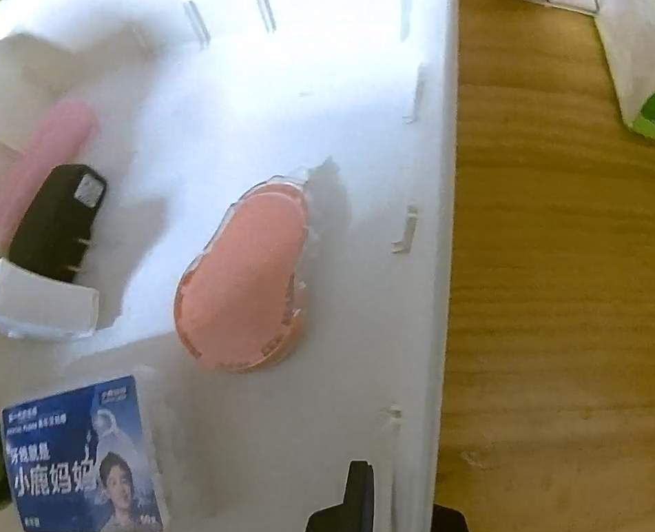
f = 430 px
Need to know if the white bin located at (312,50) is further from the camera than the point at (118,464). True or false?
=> true
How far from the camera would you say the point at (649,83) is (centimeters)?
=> 14.4 cm
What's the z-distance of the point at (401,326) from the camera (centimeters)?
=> 15.4 cm
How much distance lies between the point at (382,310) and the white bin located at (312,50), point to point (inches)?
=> 5.6 in
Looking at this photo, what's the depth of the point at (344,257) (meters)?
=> 0.163 m
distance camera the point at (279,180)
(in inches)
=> 7.0 in
